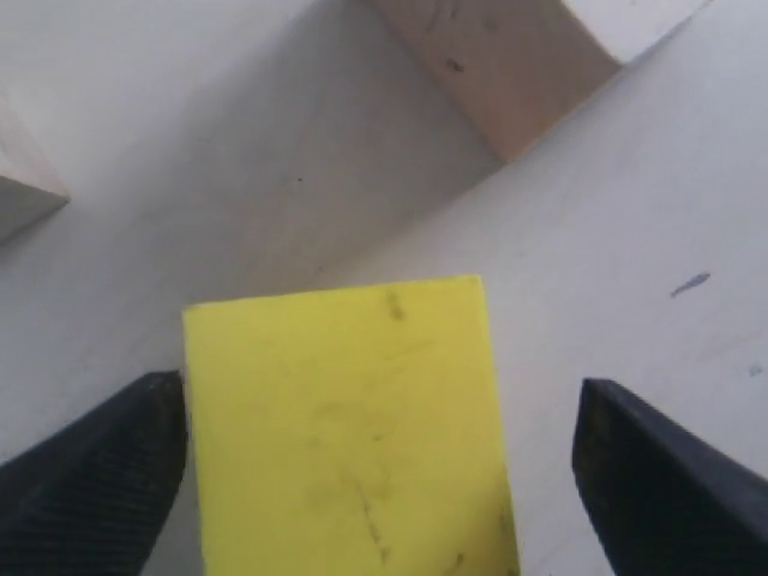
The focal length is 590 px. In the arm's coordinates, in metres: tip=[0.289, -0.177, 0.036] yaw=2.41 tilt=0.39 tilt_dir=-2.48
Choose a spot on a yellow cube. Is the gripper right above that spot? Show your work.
Yellow cube: at (342, 456)
Going straight down, the gripper lands at: (389, 418)
Offset right in the picture ≈ -0.010 m
Offset up in the picture ≈ -0.006 m
Picture right, in the arm's axes = (cos(yaw), sin(yaw)) = (cos(2.41), sin(2.41)) = (-0.744, 0.668)
Picture up, in the arm's axes = (-sin(yaw), cos(yaw)) = (-0.668, -0.744)
Move = offset right · picture right + offset up · picture up = -0.010 · (-0.744, 0.668) + (-0.006) · (-0.668, -0.744) = (0.011, -0.002) m
Goal = tip + move = (0.289, -0.177) + (0.011, -0.002) = (0.300, -0.179) m
Distance to move = √(0.011² + (-0.002)²) = 0.011 m
Lined up (within 0.02 m)? 0.011 < 0.02, so yes
